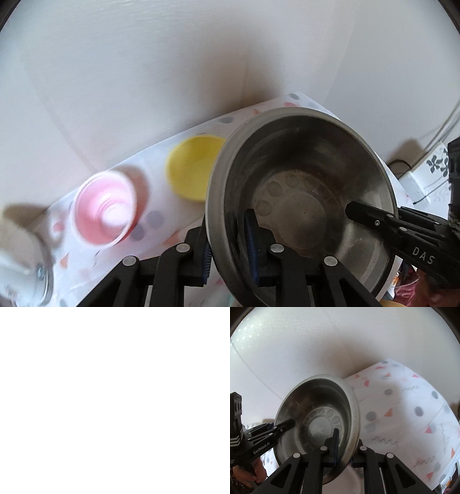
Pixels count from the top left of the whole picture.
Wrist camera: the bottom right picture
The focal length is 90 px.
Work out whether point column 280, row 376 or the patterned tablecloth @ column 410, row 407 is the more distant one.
Point column 280, row 376 is further away.

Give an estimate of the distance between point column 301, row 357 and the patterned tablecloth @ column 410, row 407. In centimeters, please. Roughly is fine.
About 39 cm.

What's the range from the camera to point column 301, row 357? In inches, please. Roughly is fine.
I'd estimate 11 in.

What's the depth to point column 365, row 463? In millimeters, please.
61 mm.

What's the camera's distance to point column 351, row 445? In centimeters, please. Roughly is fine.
It's roughly 8 cm from the lens.

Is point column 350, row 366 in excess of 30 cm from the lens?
yes

